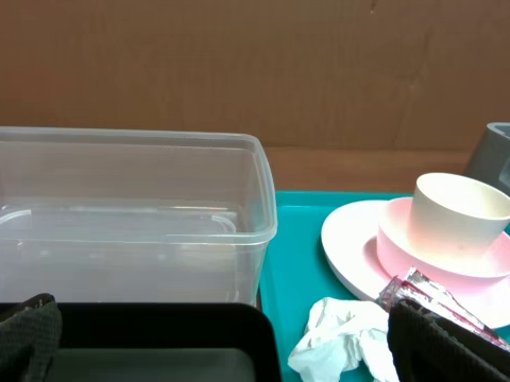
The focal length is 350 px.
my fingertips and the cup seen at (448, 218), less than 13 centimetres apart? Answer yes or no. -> No.
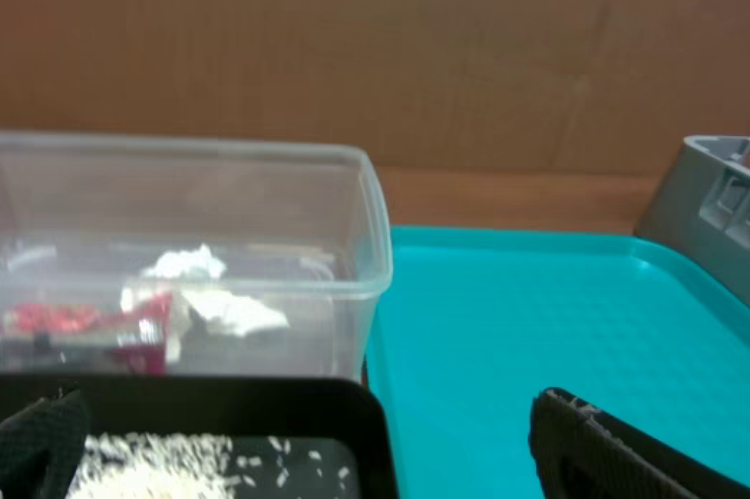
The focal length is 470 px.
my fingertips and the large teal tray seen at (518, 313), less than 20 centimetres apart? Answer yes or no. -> No.
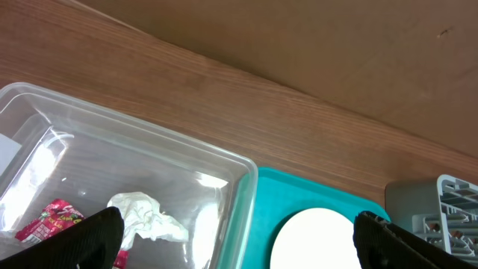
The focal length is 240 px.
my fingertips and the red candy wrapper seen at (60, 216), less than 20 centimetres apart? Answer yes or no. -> No.
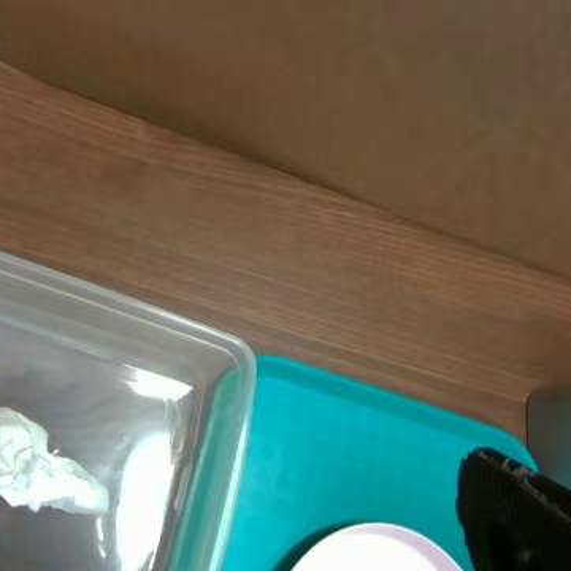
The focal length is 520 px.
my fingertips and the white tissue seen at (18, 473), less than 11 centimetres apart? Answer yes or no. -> No.
